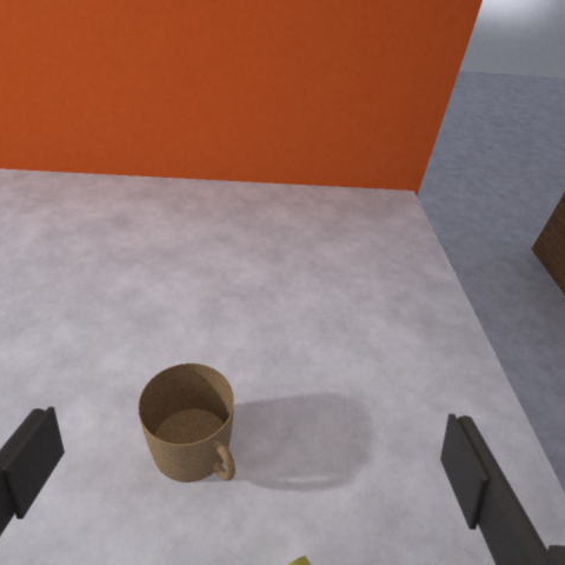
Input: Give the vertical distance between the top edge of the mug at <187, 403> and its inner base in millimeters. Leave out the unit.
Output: 87
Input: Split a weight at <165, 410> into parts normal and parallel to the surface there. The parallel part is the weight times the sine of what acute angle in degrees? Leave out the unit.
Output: 85
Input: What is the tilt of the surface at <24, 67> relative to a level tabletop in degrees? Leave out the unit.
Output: 90
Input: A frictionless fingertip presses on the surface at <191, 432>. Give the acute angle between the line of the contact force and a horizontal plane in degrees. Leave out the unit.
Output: 90
